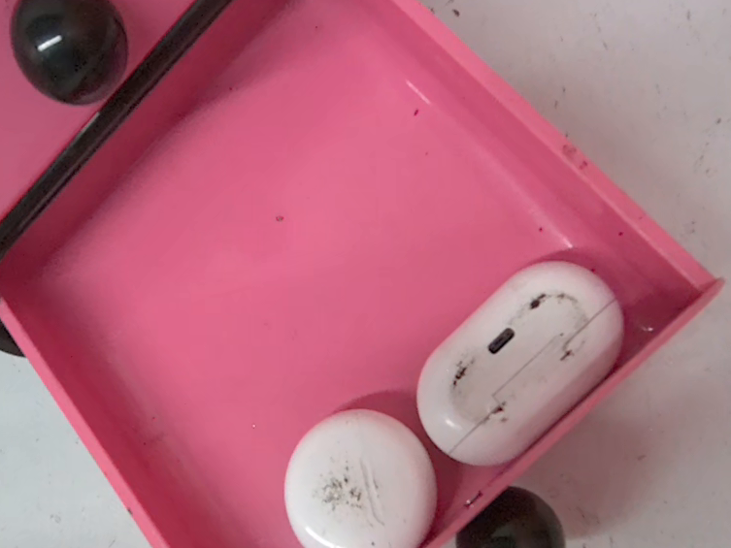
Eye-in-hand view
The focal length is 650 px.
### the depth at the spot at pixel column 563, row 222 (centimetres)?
about 22.6 cm

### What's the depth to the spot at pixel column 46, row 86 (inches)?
about 7.1 in

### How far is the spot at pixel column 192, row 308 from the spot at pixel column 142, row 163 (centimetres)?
about 6.0 cm

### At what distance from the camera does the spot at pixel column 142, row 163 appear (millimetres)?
about 263 mm

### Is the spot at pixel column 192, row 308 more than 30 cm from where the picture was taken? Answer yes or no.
no

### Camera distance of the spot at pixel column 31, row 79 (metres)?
about 0.181 m

